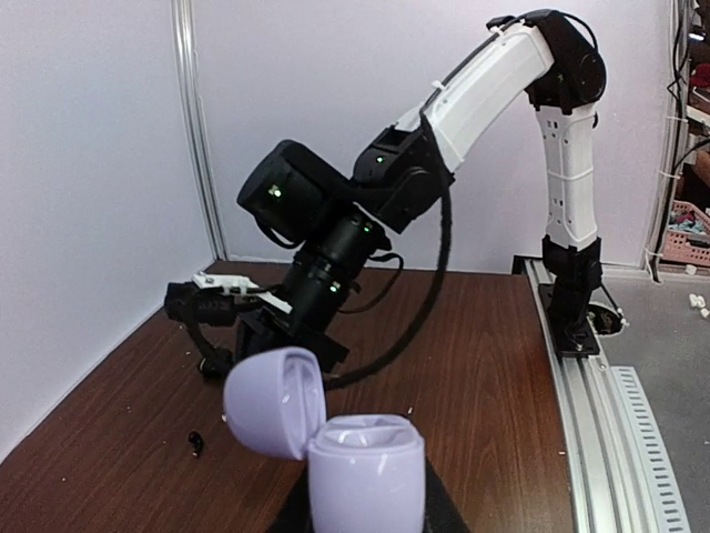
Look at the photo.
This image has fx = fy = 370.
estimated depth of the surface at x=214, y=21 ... 64.9 cm.
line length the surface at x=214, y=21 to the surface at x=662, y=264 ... 114.9 cm.
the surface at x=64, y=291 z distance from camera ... 47.8 cm.
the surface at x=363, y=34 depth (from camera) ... 60.9 cm.
